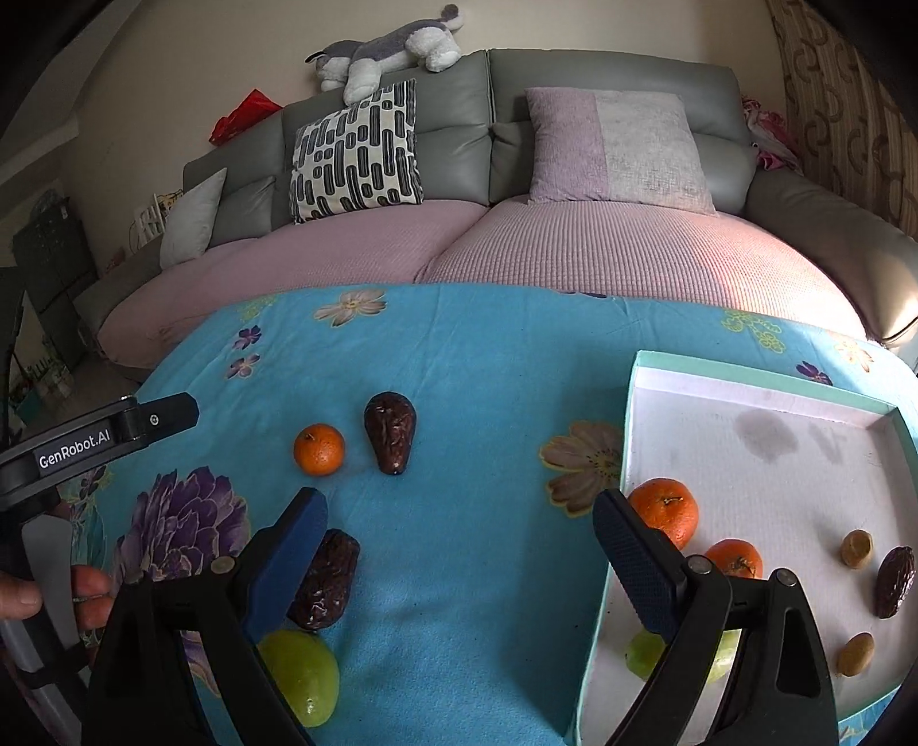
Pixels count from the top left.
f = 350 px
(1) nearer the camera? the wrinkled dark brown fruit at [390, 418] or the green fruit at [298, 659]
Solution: green fruit
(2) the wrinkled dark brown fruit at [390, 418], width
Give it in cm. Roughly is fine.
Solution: 3
